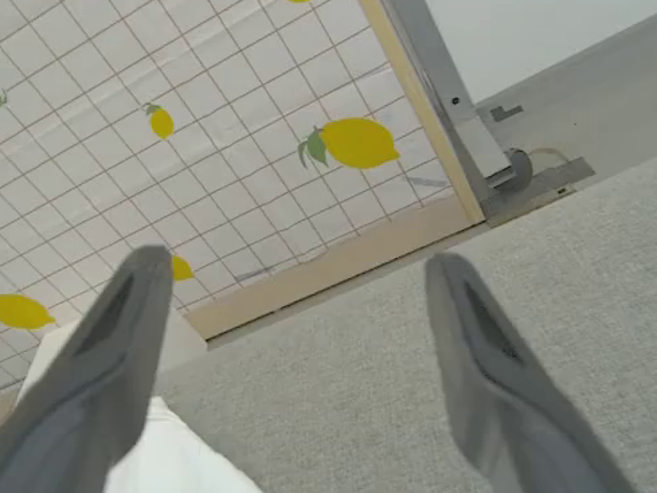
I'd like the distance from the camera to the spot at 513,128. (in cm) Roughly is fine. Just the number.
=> 107
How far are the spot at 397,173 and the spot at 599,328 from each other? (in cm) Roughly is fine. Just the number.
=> 60
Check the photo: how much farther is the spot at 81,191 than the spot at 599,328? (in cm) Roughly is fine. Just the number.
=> 58
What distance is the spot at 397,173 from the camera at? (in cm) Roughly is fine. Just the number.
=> 88
